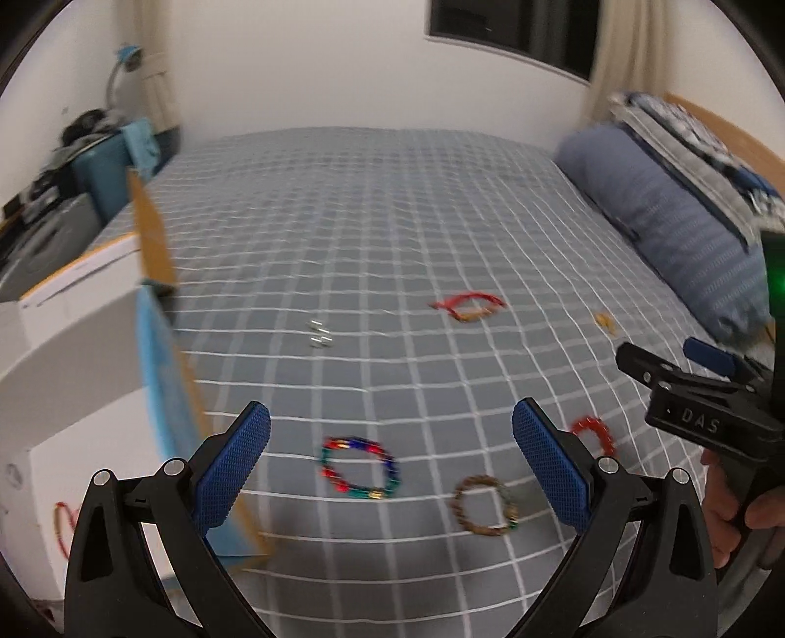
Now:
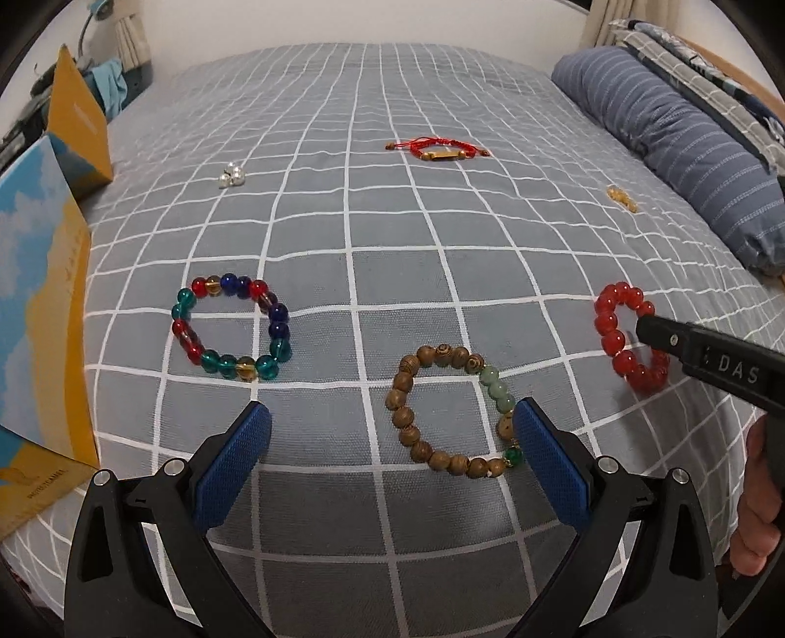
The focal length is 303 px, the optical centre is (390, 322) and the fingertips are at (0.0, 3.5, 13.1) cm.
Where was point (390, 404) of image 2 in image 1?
[451, 505]
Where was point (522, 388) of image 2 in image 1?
[518, 492]
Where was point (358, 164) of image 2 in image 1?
[414, 328]
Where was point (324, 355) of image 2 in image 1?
[416, 483]
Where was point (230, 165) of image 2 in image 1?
[312, 319]
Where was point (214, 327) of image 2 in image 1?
[346, 467]
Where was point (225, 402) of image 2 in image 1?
[365, 511]
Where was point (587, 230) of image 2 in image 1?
[571, 373]
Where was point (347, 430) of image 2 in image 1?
[431, 518]
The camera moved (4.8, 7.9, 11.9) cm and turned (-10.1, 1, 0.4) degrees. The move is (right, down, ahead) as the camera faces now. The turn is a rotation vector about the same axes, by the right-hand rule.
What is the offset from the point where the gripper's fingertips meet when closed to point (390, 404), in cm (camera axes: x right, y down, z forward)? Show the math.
Match in image 1: (451, 505)
Lens distortion: too large to triangulate
Estimated depth ≈ 11.8 cm
Right of the camera = (x - centre x) × depth / focal length = (390 - 390) × 11.8 / 303 = 0.0 cm
Down from the camera = (y - centre y) × depth / focal length = (404 - 322) × 11.8 / 303 = 3.2 cm
From the fingertips = (right, down, depth) - fingertips = (0.0, 3.2, 11.8) - (0.0, 3.5, 13.1) = (0.0, -0.3, -1.3) cm
Between the fingers? yes
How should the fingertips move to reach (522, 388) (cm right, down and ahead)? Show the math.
Match in image 1: (518, 492)
Lens distortion: too large to triangulate
Estimated depth ≈ 12.4 cm
Right of the camera ≈ 5.9 cm
Down from the camera ≈ 2.9 cm
From the fingertips = (right, down, depth) - fingertips = (5.9, 2.9, 12.4) - (0.0, 3.5, 13.1) = (5.9, -0.6, -0.7) cm
Between the fingers? no
